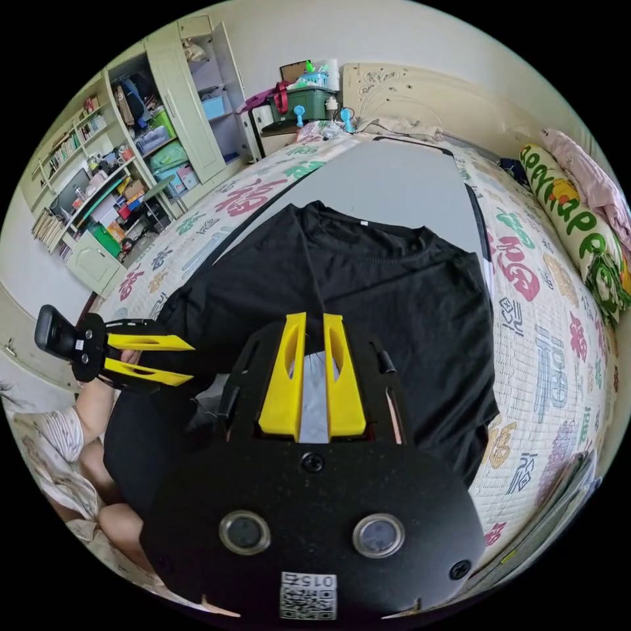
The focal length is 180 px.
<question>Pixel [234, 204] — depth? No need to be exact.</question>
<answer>around 63 centimetres</answer>
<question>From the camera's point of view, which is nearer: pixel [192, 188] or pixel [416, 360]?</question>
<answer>pixel [416, 360]</answer>
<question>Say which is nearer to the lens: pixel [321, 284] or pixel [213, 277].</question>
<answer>pixel [321, 284]</answer>
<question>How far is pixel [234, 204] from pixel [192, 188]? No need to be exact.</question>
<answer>around 263 centimetres</answer>
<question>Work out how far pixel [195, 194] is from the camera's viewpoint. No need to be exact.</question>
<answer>around 218 centimetres</answer>
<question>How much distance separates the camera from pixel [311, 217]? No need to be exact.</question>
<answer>around 44 centimetres</answer>
